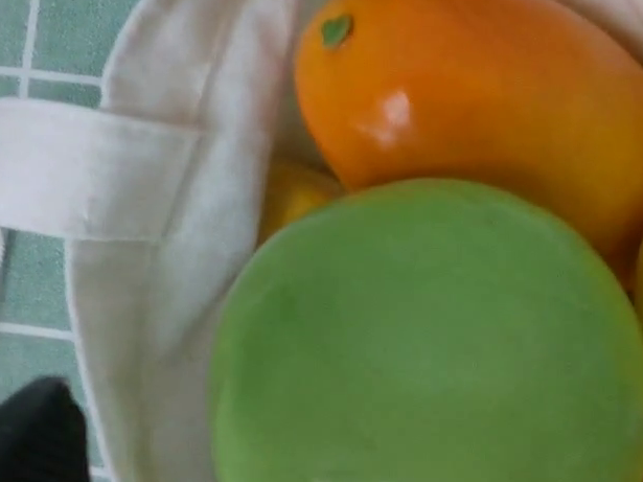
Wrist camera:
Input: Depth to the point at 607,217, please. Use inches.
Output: About 7.6 in.
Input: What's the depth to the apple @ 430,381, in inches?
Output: Its depth is about 5.4 in.
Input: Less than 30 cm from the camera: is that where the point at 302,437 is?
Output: yep
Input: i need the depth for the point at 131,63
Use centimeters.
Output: It's 17.4 cm away.
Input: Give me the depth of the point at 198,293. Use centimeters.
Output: The depth is 19.5 cm.
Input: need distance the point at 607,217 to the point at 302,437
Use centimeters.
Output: Approximately 8.9 cm.
